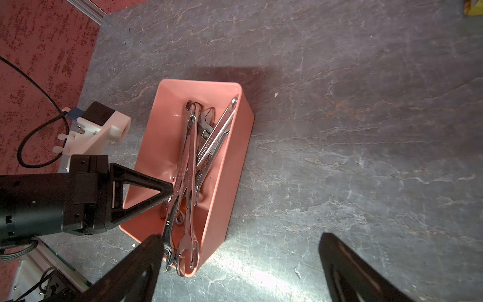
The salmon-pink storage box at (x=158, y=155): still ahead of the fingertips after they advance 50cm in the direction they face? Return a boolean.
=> false
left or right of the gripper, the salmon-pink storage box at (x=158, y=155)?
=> left
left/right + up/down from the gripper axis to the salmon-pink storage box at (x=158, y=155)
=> left 14.7cm, down 6.0cm
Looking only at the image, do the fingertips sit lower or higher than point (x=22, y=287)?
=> higher
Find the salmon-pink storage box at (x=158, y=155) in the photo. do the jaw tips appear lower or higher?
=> lower
